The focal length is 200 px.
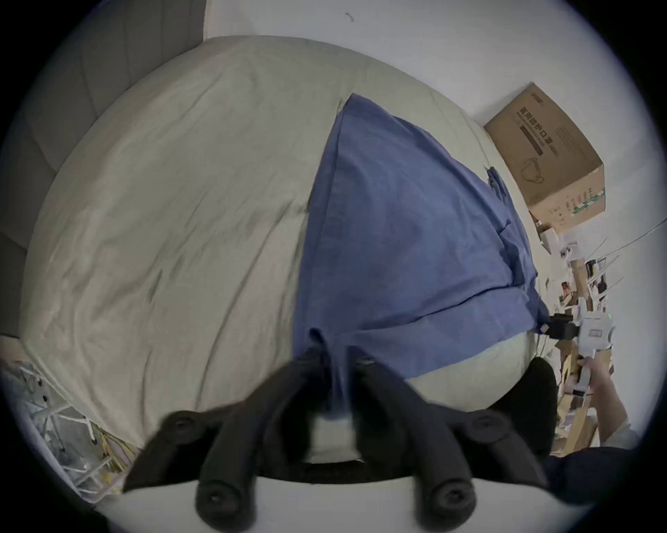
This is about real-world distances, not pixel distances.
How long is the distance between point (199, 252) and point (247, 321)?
0.077 metres

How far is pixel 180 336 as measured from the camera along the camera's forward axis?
0.126 meters

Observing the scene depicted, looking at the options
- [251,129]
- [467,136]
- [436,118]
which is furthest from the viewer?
[467,136]

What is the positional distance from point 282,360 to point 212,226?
0.449 ft

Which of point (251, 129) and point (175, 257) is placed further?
point (251, 129)

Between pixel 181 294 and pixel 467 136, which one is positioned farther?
pixel 467 136

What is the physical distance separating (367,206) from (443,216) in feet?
0.424

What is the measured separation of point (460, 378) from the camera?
0.198 m

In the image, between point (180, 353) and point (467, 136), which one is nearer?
point (180, 353)

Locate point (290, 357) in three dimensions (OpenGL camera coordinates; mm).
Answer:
(-36, -76, -152)

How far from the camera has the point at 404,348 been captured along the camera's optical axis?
175 mm

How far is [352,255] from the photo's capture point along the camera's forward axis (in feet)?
0.628

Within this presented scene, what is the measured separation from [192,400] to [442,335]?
257 millimetres

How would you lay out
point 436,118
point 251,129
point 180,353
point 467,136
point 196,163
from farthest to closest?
point 467,136 → point 436,118 → point 251,129 → point 196,163 → point 180,353

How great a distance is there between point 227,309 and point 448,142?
575 millimetres

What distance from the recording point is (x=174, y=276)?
0.137 m

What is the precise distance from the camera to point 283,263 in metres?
0.173

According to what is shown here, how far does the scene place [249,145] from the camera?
19.8 cm

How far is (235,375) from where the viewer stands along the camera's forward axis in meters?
0.132

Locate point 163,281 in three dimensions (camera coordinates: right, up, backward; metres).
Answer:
(-0.150, -0.012, -0.132)

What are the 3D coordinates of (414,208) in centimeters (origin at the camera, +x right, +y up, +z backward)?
(10.5, 7.6, -23.5)

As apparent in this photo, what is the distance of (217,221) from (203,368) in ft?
0.436

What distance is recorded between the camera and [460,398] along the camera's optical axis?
0.190 metres
